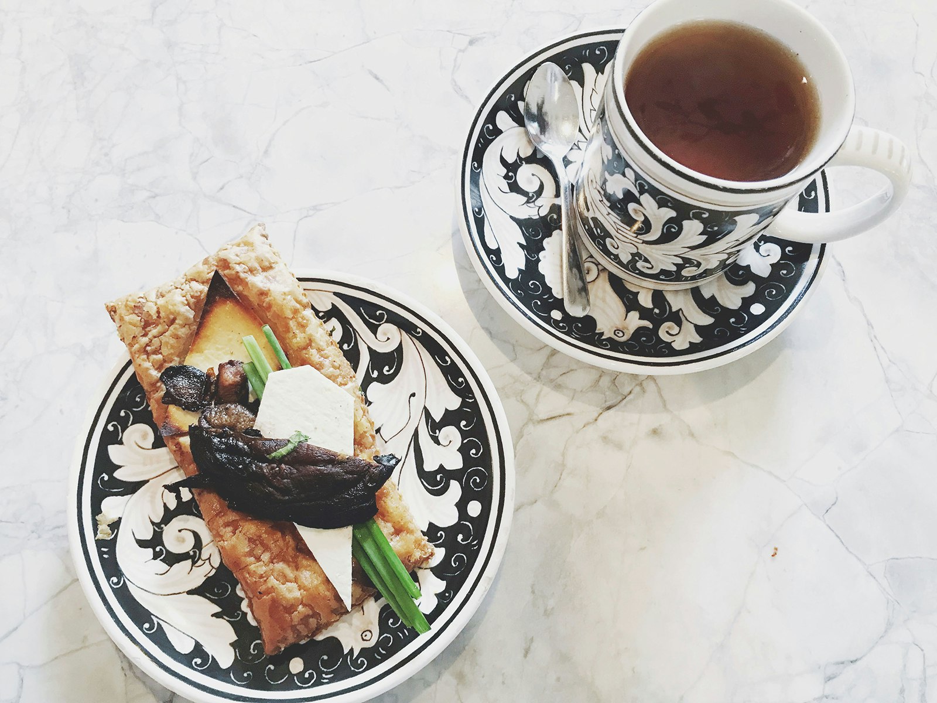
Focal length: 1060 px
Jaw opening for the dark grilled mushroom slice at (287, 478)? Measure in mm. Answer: 32
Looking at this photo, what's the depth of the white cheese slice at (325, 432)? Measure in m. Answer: 0.454
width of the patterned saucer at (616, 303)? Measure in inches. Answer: 6.4
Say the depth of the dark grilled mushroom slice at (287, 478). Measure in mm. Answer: 443
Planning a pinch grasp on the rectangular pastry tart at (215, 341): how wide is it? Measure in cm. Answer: 8.5
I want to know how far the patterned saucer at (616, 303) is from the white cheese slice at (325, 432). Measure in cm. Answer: 14.4
